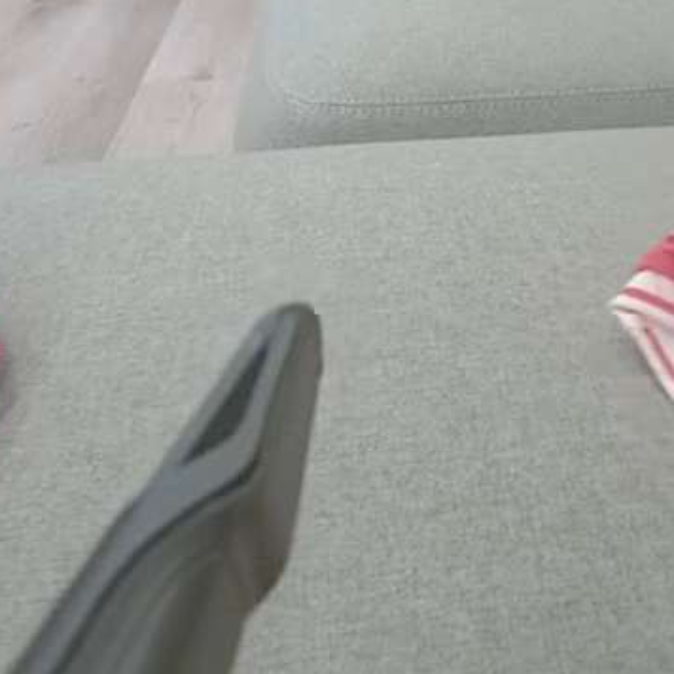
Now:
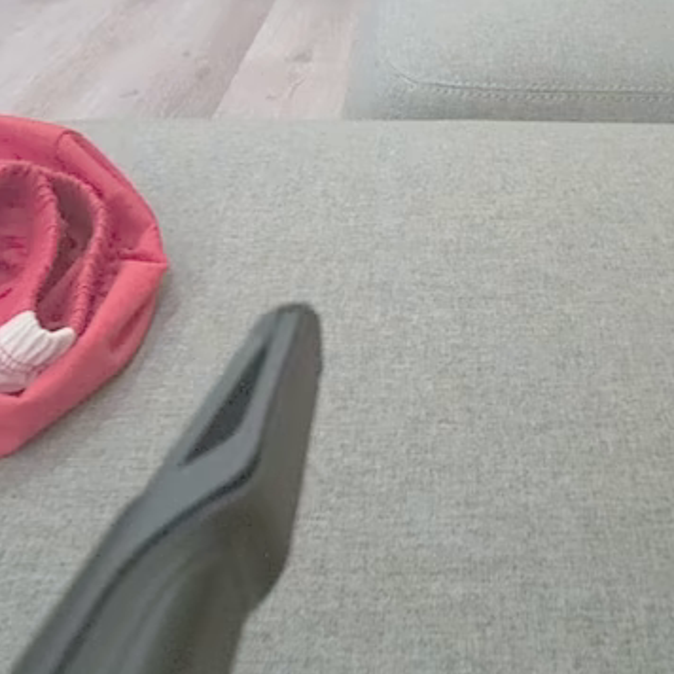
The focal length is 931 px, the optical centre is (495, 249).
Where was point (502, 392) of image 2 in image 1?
[387, 472]
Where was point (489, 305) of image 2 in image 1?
[372, 366]
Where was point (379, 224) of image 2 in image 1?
[251, 277]
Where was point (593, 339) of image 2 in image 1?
[489, 397]
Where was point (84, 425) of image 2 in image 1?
out of view
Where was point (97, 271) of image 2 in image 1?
out of view
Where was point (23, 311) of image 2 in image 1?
out of view
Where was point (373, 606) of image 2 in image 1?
out of view
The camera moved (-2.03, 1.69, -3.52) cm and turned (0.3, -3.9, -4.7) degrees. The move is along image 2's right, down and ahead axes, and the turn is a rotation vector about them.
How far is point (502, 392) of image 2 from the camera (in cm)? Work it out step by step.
Same point in image 1: (387, 472)
Lens distortion: small
With the camera's turn undone = (387, 472) rotated by (-0.3, 3.9, 4.7) degrees = (433, 469)
Shift in y = 469 - 392 = 77 px
Pixels from centre = 469 - 249 = 220 px
Depth = (focal length * move down - pixels from centre * move ahead) / shift = (931 * 1.69 - 220 * (-3.52)) / 77 = (1573.39 - (-774.4)) / 77 = 2347.79 / 77 = 30.5 cm
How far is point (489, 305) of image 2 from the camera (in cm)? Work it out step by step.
Same point in image 1: (372, 366)
Lens distortion: small
With the camera's turn undone = (372, 366) rotated by (-0.3, 3.9, 4.7) degrees = (427, 362)
Shift in x = 427 - 489 = -62 px
Pixels from centre = 427 - 495 = -68 px
Depth = (focal length * move right - pixels from centre * move ahead) / shift = (931 * (-2.03) - (-68) * (-3.52)) / (-62) = (-1889.93 - 239.36) / (-62) = -2129.29 / (-62) = 34.3 cm
